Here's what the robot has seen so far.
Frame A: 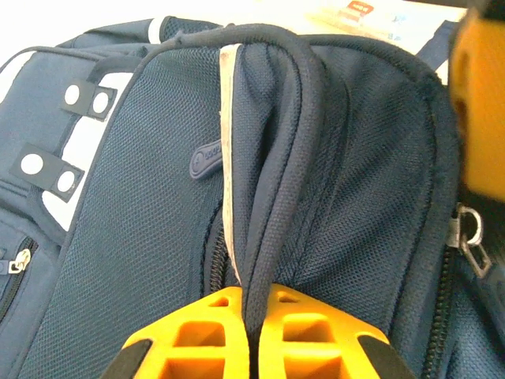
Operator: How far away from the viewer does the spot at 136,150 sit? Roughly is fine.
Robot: Roughly 125 mm.
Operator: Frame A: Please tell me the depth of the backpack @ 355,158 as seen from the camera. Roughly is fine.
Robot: Maybe 95 mm.
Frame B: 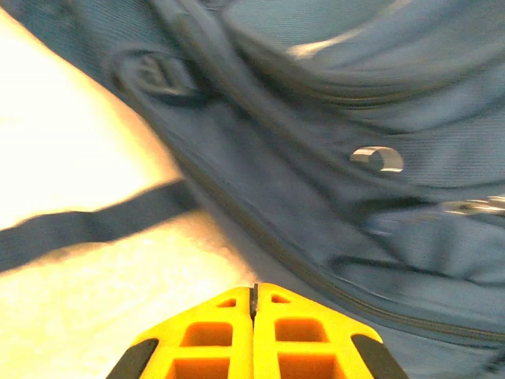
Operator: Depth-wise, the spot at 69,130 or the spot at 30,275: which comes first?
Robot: That would be the spot at 30,275.
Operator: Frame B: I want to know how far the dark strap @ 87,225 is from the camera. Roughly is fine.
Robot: About 190 mm from the camera.
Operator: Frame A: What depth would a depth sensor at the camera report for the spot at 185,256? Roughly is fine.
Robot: About 114 mm.
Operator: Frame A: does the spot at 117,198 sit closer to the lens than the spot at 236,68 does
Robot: No.
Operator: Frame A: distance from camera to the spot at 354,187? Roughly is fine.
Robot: 93 mm or so.
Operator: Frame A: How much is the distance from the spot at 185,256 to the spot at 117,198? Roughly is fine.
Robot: My estimate is 40 mm.
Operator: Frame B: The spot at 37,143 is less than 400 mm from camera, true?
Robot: Yes.
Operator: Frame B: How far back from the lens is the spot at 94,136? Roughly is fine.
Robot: 213 mm.
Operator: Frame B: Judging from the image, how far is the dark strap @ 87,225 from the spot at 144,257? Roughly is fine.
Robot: 40 mm or so.
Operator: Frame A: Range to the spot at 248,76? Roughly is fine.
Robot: That's 91 mm.
